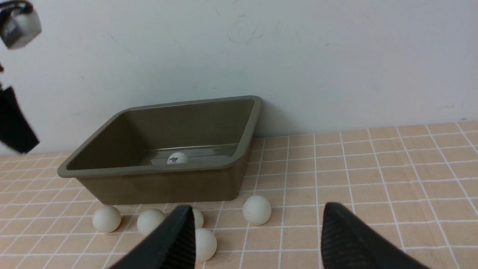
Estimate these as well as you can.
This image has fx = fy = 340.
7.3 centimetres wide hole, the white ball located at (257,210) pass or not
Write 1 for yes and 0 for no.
1

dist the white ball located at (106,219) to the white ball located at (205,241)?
17.8 centimetres

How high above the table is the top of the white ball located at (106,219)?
3.5 centimetres

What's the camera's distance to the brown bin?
67.6 centimetres

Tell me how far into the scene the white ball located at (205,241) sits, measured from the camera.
41.8 centimetres

